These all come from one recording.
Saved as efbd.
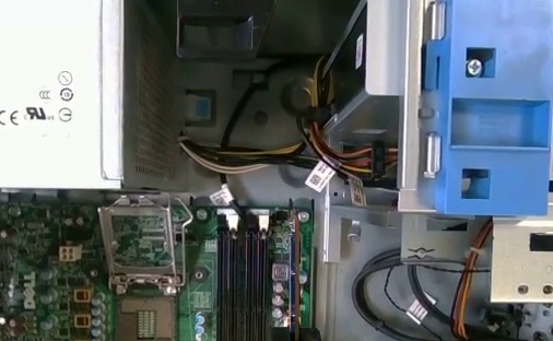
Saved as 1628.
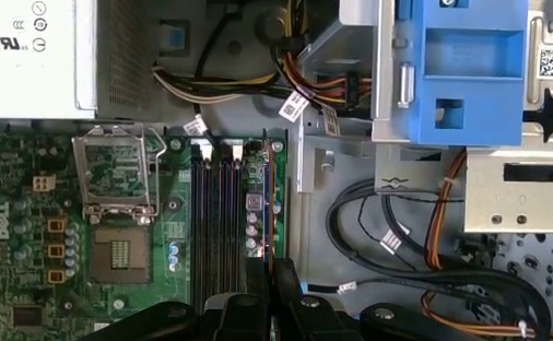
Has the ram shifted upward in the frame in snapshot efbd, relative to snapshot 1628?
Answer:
No.
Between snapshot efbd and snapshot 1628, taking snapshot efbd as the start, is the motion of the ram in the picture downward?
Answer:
No.
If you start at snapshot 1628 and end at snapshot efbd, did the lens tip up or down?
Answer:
Up.
